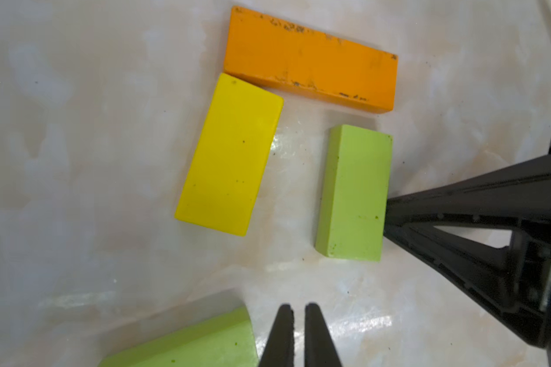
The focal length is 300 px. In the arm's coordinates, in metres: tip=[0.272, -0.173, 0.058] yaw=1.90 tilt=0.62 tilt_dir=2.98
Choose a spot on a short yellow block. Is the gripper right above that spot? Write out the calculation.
Short yellow block: pixel (230, 157)
Where the gripper would land: (268, 274)
Error right in the image ≈ -0.019 m
Error up in the image ≈ 0.052 m
Image right, in the arm's axes = (cos(yaw), sin(yaw)) = (cos(1.90), sin(1.90)) = (-0.323, 0.946)
Image up, in the arm's axes = (-sin(yaw), cos(yaw)) = (-0.946, -0.323)
Move = error right × image right + error up × image up = -0.019 × (-0.323, 0.946) + 0.052 × (-0.946, -0.323) = (-0.043, -0.035) m
New position = tip + move = (0.272, -0.173) + (-0.043, -0.035) = (0.229, -0.208) m
Distance to move = √((-0.043)² + (-0.035)²) = 0.055 m
Lined up (within 0.02 m)? 0.055 ≥ 0.02, so no
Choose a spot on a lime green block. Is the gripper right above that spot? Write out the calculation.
Lime green block: pixel (355, 193)
Where the gripper would land: (268, 274)
Error right in the image ≈ 0.039 m
Error up in the image ≈ 0.036 m
Image right, in the arm's axes = (cos(yaw), sin(yaw)) = (cos(1.90), sin(1.90)) = (-0.323, 0.946)
Image up, in the arm's axes = (-sin(yaw), cos(yaw)) = (-0.946, -0.323)
Move = error right × image right + error up × image up = 0.039 × (-0.323, 0.946) + 0.036 × (-0.946, -0.323) = (-0.047, 0.025) m
New position = tip + move = (0.272, -0.173) + (-0.047, 0.025) = (0.225, -0.148) m
Distance to move = √((-0.047)² + 0.025²) = 0.053 m
Lined up (within 0.02 m)? 0.053 ≥ 0.02, so no
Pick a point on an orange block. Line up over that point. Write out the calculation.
Orange block: pixel (311, 58)
Where the gripper would land: (268, 274)
Error right in the image ≈ 0.017 m
Error up in the image ≈ 0.096 m
Image right, in the arm's axes = (cos(yaw), sin(yaw)) = (cos(1.90), sin(1.90)) = (-0.323, 0.946)
Image up, in the arm's axes = (-sin(yaw), cos(yaw)) = (-0.946, -0.323)
Move = error right × image right + error up × image up = 0.017 × (-0.323, 0.946) + 0.096 × (-0.946, -0.323) = (-0.096, -0.015) m
New position = tip + move = (0.272, -0.173) + (-0.096, -0.015) = (0.176, -0.188) m
Distance to move = √((-0.096)² + (-0.015)²) = 0.097 m
Lined up before the move (within 0.02 m)? 0.097 ≥ 0.02, so no
